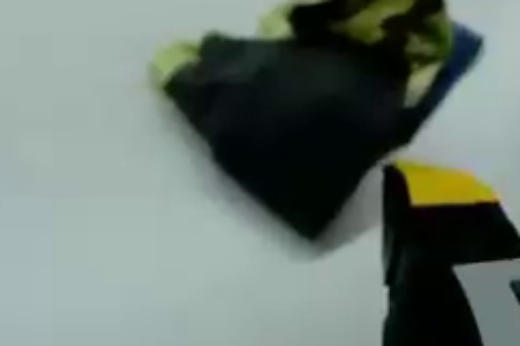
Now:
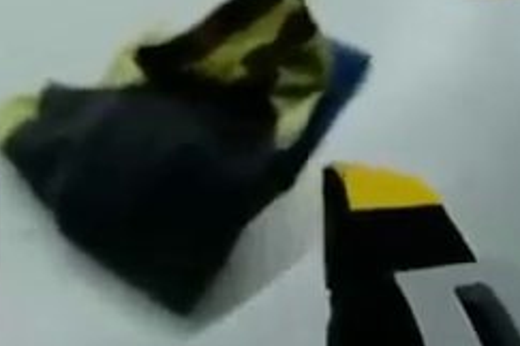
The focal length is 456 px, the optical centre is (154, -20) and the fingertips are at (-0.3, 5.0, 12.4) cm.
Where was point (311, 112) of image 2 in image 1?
[433, 78]
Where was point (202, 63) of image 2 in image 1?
[346, 24]
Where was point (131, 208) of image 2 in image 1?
[275, 145]
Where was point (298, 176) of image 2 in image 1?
[413, 136]
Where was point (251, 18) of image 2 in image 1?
out of view
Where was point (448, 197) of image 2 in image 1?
[508, 192]
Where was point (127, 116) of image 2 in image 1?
[281, 64]
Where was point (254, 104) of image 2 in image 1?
[392, 61]
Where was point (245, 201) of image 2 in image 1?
[370, 149]
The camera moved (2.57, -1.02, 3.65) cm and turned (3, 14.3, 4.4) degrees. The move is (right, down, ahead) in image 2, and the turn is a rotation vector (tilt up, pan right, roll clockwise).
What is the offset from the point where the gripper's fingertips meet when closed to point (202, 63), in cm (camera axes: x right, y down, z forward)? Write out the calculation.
In image 1: (346, 24)
Lens distortion: significant, but it mostly cancels in the depth
With the camera's turn undone = (346, 24) rotated by (-3, -14.3, -4.4) degrees = (227, 35)
Shift in y = 35 − 63 = -28 px
Pixels from centre = 35 − (-20) = 55 px
Depth = (focal length × move down − pixels from centre × move ahead) ÷ shift = (456 × (-1.02) − 55 × 3.65) ÷ (-28) = (-465.12 − 200.75) ÷ (-28) = -665.87 ÷ (-28) = 23.8 cm
Right of the camera = (x − centre x) × depth ÷ focal length = (202 − 154) × 23.8 ÷ 456 = 2.5 cm
Down from the camera = (y − centre y) × depth ÷ focal length = (63 − (-20)) × 23.8 ÷ 456 = 4.3 cm
Offset = (right, down, depth) − fingertips = (2.5, 4.3, 23.8) − (-0.3, 5.0, 12.4) = (2.8, -0.7, 11.4) cm
Would closing now pinch that exact spot? no
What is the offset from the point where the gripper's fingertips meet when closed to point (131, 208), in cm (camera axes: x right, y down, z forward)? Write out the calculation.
In image 1: (275, 145)
Lens distortion: too large to triangulate
Depth by eye ≈ 18.2 cm
Right of the camera ≈ -1.0 cm
Down from the camera ≈ 10.0 cm
Offset = (right, down, depth) − fingertips = (-1.0, 10.0, 18.2) − (-0.3, 5.0, 12.4) = (-0.7, 5.0, 5.8) cm
Would closing now pinch that exact spot? no
